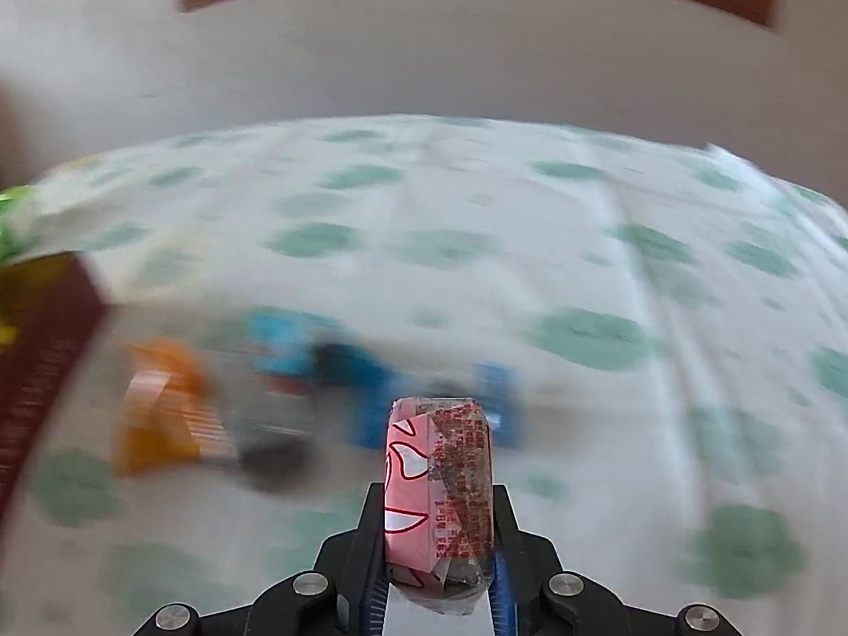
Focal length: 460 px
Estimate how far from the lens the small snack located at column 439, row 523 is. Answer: About 0.10 m from the camera.
